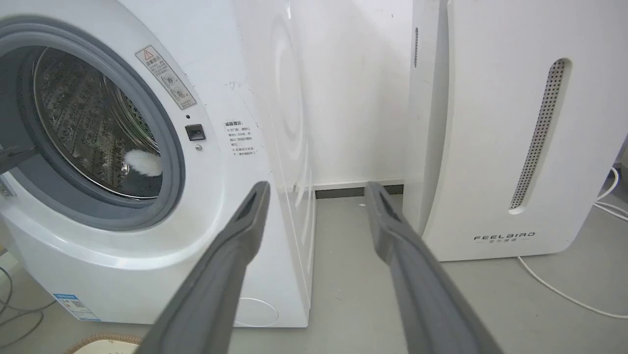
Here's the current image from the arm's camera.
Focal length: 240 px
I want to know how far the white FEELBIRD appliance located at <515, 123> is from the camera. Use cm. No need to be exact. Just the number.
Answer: 43
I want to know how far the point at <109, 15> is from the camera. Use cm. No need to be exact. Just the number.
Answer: 27
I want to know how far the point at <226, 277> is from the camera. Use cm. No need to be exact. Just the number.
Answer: 7
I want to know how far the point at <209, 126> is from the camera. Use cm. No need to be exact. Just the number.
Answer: 32
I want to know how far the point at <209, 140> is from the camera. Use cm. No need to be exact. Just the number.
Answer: 34
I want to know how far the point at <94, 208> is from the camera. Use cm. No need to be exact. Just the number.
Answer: 46
